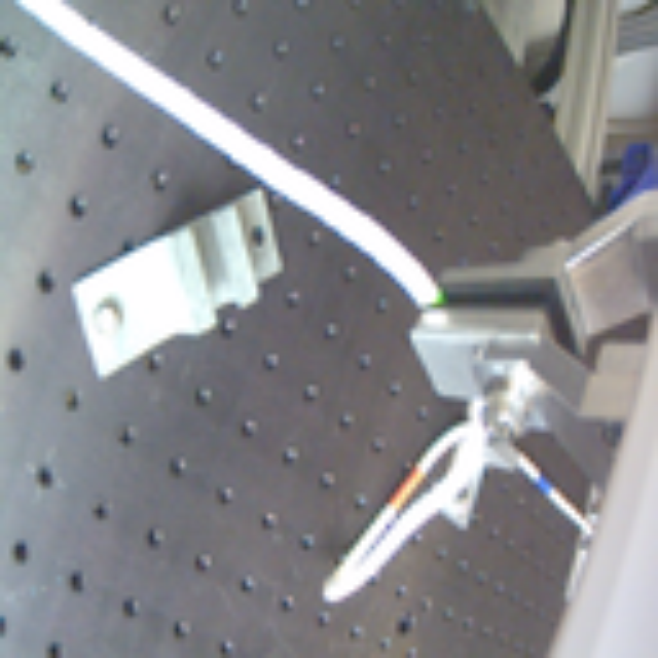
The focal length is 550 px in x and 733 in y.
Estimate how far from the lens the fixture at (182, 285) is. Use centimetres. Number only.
19.3
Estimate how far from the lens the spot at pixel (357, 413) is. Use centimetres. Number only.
27.7
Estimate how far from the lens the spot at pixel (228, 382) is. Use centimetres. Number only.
23.4
